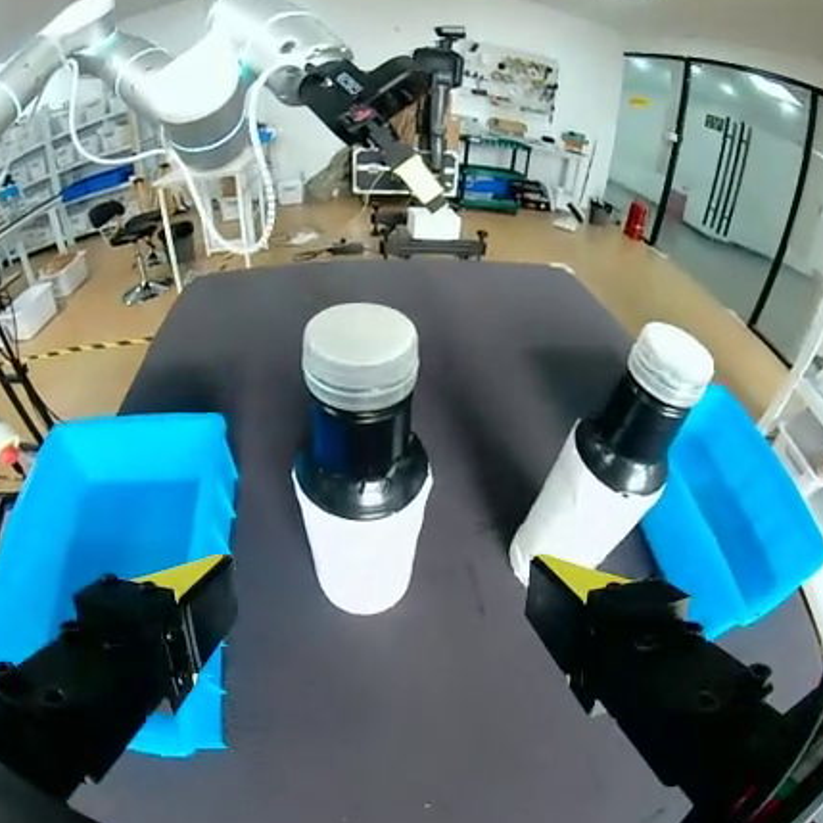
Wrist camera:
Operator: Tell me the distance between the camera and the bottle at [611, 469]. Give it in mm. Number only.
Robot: 180
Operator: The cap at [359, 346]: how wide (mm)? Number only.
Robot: 38
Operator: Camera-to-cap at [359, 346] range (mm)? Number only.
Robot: 130
